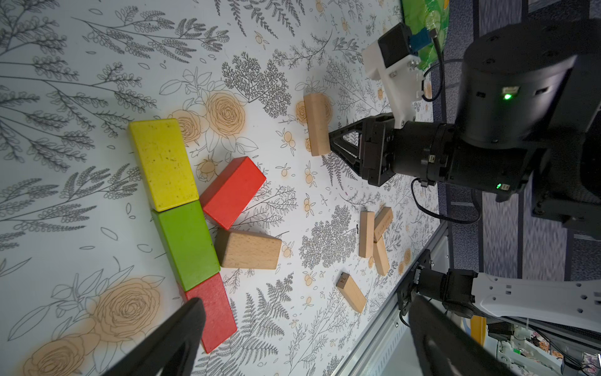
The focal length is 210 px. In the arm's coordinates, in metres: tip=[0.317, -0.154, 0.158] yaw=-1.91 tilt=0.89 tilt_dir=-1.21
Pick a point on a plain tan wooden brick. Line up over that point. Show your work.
Plain tan wooden brick: pixel (245, 249)
Where the gripper would land: (213, 257)
Gap right in the image ≈ 0.028 m
Gap up in the image ≈ 0.000 m
Image right, in the arm's axes = (cos(yaw), sin(yaw)) = (cos(-1.91), sin(-1.91)) = (-0.333, -0.943)
Image up, in the arm's axes = (-sin(yaw), cos(yaw)) = (0.943, -0.333)
Move = gap right × image right + gap up × image up = 0.028 × (-0.333, -0.943) + 0.000 × (0.943, -0.333) = (-0.009, -0.026) m
New position = tip + move = (0.317, -0.154) + (-0.009, -0.026) = (0.308, -0.180) m
Distance to move = √((-0.009)² + (-0.026)²) = 0.028 m
Lined up already (within 0.02 m)? 0.028 ≥ 0.02, so no
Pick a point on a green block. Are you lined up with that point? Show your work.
Green block: pixel (180, 223)
Where the gripper would land: (213, 257)
Gap right in the image ≈ -0.025 m
Gap up in the image ≈ 0.027 m
Image right, in the arm's axes = (cos(yaw), sin(yaw)) = (cos(-1.91), sin(-1.91)) = (-0.333, -0.943)
Image up, in the arm's axes = (-sin(yaw), cos(yaw)) = (0.943, -0.333)
Move = gap right × image right + gap up × image up = -0.025 × (-0.333, -0.943) + 0.027 × (0.943, -0.333) = (0.034, 0.015) m
New position = tip + move = (0.317, -0.154) + (0.034, 0.015) = (0.351, -0.139) m
Distance to move = √(0.034² + 0.015²) = 0.037 m
Lined up (within 0.02 m)? 0.037 ≥ 0.02, so no
